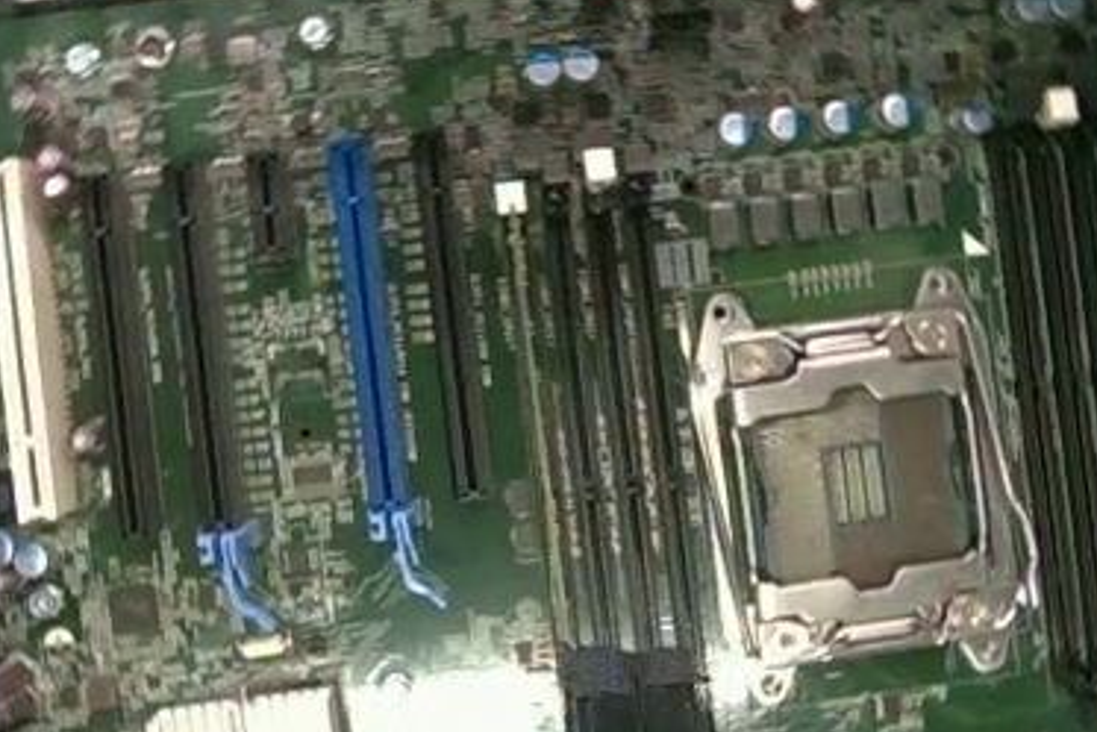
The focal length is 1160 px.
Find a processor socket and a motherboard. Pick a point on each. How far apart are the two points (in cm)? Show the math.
Processor socket: at (874, 533), depth ≈ 29.0 cm
Motherboard: at (454, 357), depth ≈ 28.4 cm
Offset in the image plane ≈ 11.4 cm
Depth offset = 29.0 - 28.4 = 0.6 cm
Distance = sqrt(offset in the image plane^2 + depth offset^2) = sqrt(11.4^2 + 0.6^2) = 11.4 cm
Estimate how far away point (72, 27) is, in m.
0.290
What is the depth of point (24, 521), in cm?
27.1
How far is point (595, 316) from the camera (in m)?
0.288
